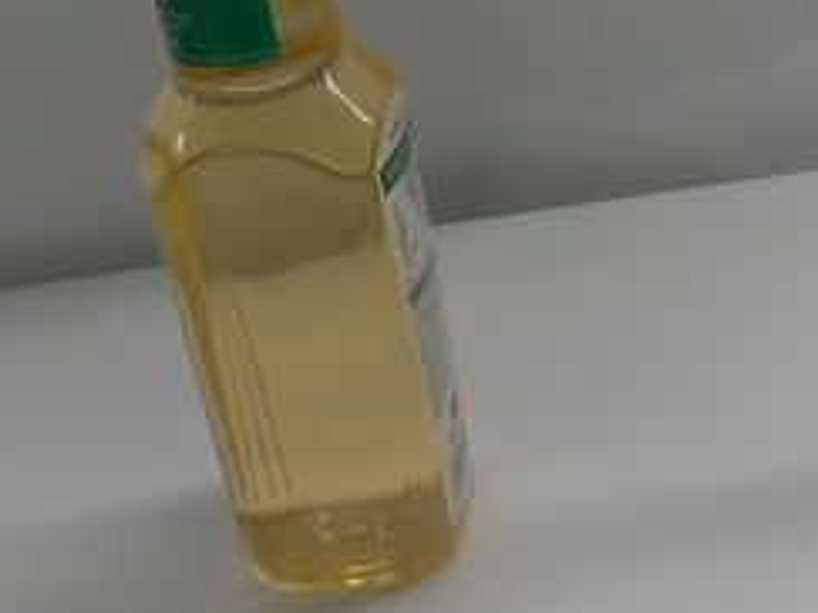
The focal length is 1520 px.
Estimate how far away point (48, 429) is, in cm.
49.3
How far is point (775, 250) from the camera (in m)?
0.533
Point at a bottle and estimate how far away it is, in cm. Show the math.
Position in the image: (277, 156)
Endpoints: (154, 211), (412, 162)
Apparent span = sqrt((412 - 154)^2 + (211 - 162)^2) = 263 px
True span: about 6.0 cm
Distance = focal length * true span / apparent span = 1520 * 6.0 / 263 = 34.7 cm
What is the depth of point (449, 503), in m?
0.398
